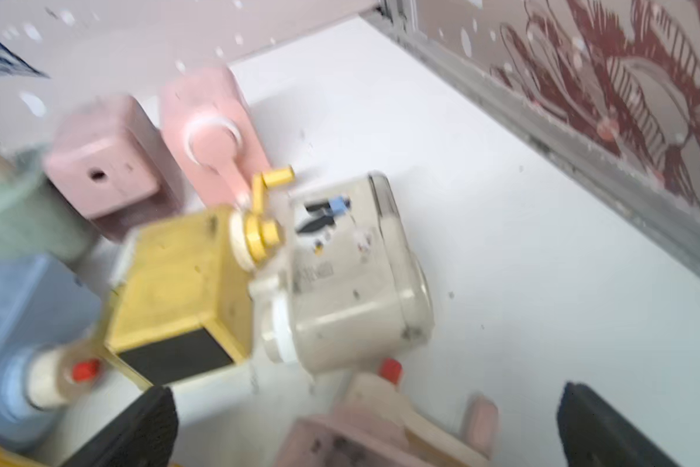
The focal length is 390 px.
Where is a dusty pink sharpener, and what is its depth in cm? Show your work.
Position in the image: (209, 134)
Opposite edges: (173, 156), (253, 124)
Apparent size = √((253 − 173)² + (156 − 124)²) = 86 px
True size ≈ 5.3 cm
Distance = focal length × true size ÷ apparent size = 390 × 5.3 ÷ 86 = 24.0 cm
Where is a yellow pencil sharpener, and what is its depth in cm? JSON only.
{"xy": [178, 329], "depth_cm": 18.2}
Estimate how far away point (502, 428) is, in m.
0.169
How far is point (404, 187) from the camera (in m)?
0.278
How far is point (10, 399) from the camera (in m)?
0.179
